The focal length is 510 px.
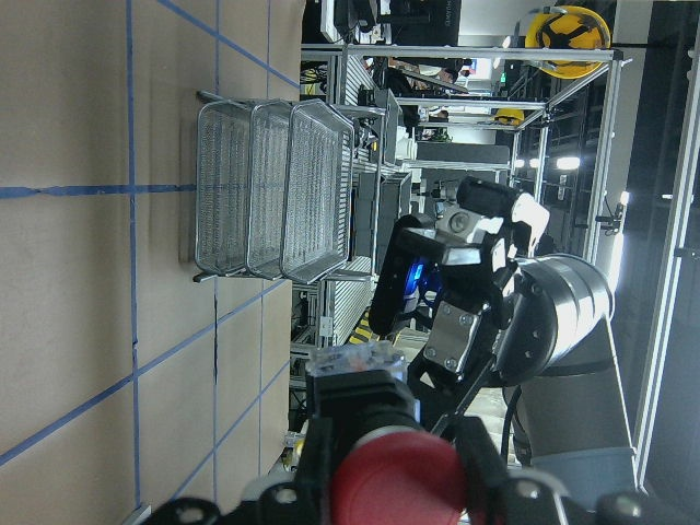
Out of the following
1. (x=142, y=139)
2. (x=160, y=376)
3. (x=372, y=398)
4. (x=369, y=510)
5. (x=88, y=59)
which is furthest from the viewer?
(x=160, y=376)

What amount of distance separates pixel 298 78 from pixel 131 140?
70.5 centimetres

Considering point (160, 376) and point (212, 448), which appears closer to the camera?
point (160, 376)

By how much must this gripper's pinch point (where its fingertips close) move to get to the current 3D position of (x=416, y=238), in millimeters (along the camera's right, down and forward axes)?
(14, -68, 49)

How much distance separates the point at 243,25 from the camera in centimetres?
89.5

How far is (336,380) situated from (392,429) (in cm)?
3.7

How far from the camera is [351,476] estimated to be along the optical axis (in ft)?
0.416

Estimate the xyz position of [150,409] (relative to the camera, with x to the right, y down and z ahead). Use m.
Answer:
(-0.281, 0.202, 0.705)

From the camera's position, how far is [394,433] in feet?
0.438

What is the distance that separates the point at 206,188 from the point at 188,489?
1.636 feet

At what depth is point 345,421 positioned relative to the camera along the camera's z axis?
0.519 feet

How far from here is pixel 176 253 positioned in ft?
2.420

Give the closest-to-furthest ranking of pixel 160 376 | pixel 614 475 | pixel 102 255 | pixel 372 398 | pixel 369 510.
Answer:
pixel 369 510 < pixel 372 398 < pixel 614 475 < pixel 102 255 < pixel 160 376

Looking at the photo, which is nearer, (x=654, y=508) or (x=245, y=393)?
(x=654, y=508)

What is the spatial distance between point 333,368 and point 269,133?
2.147 ft

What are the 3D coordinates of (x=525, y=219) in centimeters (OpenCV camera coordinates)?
(8.3, -2.2, 24.5)

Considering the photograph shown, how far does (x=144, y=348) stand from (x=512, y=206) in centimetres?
58.9

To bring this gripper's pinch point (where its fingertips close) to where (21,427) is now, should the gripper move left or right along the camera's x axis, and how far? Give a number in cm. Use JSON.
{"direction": "left", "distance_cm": 32.7}

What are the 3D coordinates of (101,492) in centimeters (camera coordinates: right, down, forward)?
(-30.5, 27.7, 61.3)

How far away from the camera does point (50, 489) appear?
0.526 metres

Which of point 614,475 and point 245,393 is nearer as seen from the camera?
point 614,475

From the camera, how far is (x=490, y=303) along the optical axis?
0.246 meters

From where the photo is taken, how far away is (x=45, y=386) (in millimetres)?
505

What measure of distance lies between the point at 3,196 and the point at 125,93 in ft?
0.684

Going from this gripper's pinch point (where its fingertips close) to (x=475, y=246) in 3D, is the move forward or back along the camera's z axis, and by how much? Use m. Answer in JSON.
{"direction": "forward", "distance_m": 0.061}

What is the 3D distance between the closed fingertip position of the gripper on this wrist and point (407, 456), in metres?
0.034

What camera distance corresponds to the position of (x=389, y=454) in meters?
0.127
